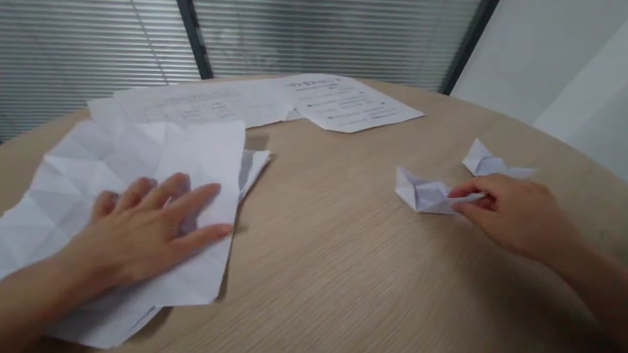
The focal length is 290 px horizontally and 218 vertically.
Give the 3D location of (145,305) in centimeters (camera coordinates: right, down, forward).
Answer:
(-12.9, 13.2, 21.7)

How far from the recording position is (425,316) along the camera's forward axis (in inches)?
8.71

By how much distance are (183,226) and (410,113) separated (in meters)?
0.445

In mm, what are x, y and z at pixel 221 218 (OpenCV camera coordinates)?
(-94, 59, 297)

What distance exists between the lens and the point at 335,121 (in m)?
0.487

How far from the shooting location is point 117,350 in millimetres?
198

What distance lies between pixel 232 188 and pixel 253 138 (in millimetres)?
144

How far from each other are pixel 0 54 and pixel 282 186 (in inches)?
54.40

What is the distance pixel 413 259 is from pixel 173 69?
130.7 cm

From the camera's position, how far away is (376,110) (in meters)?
0.531

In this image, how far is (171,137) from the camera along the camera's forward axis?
37.8cm

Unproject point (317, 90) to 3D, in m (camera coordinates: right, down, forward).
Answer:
(0.008, -0.229, 0.593)

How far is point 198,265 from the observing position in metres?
0.252

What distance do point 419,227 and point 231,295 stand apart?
206 millimetres

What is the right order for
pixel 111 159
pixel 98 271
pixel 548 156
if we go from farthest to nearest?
pixel 548 156, pixel 111 159, pixel 98 271

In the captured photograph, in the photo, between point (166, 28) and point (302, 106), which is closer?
point (302, 106)

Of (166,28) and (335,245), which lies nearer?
(335,245)

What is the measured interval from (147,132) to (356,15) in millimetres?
1064

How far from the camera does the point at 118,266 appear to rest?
0.218 metres

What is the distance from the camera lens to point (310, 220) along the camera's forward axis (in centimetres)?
30.8

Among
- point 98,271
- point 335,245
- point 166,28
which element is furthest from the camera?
point 166,28

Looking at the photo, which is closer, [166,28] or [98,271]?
[98,271]

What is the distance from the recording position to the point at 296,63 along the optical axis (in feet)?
4.357
